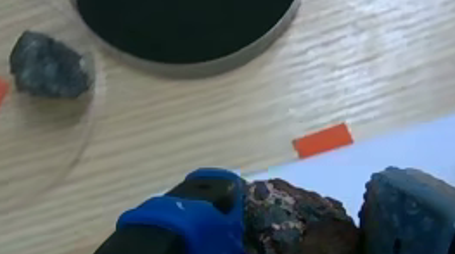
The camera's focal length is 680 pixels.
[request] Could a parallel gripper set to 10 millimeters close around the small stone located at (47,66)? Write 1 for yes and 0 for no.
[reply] 0
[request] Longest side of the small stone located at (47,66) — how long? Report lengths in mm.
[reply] 29 millimeters
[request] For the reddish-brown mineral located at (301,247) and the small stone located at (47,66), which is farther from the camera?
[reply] The small stone
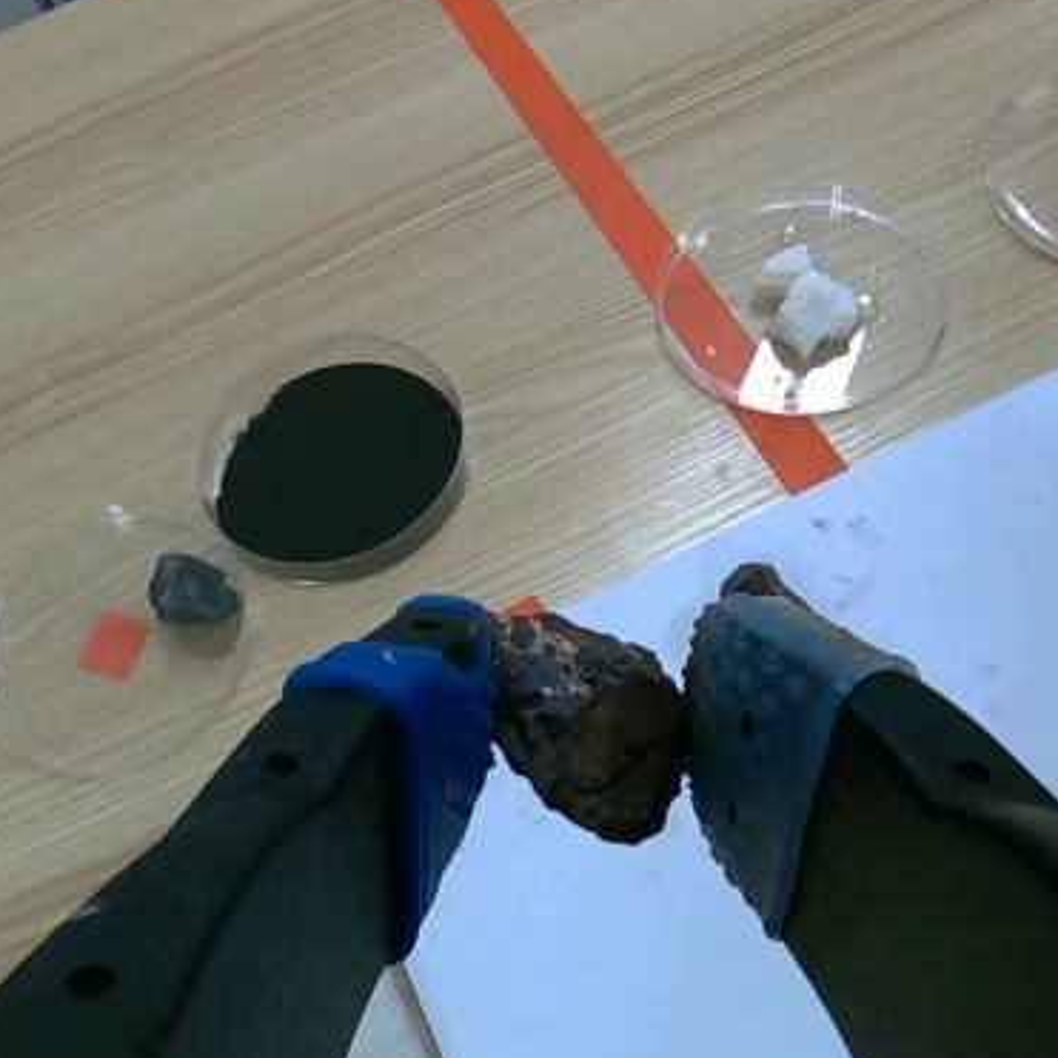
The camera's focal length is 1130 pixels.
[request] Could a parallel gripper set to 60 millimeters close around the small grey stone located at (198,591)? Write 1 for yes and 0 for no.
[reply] 1
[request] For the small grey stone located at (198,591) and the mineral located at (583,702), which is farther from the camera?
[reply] The small grey stone
